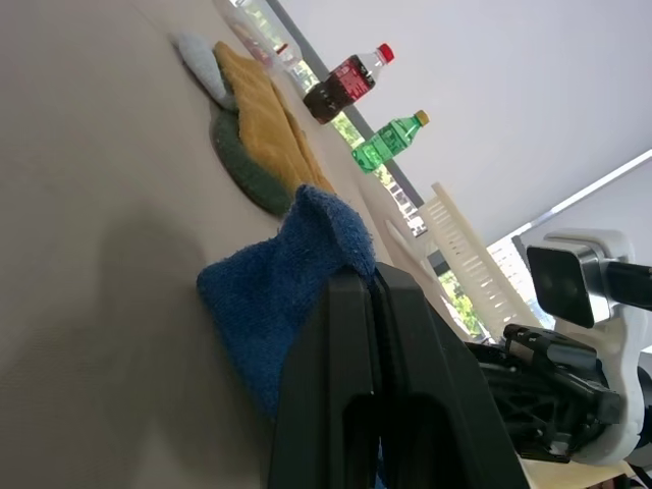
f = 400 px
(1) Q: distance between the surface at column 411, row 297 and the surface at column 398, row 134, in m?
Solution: distance from the surface at column 411, row 297 to the surface at column 398, row 134 is roughly 0.692 m
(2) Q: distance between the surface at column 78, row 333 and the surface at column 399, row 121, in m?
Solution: distance from the surface at column 78, row 333 to the surface at column 399, row 121 is roughly 0.710 m
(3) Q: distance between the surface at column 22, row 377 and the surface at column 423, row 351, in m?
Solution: distance from the surface at column 22, row 377 to the surface at column 423, row 351 is roughly 0.075 m
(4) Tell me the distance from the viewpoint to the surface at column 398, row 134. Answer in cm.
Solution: The depth of the surface at column 398, row 134 is 72.3 cm.
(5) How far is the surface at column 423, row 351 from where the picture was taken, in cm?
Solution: Seen from the camera, the surface at column 423, row 351 lies at a depth of 6.4 cm.
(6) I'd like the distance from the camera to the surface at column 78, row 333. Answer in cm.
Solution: Measured from the camera, the surface at column 78, row 333 is 9.1 cm away.
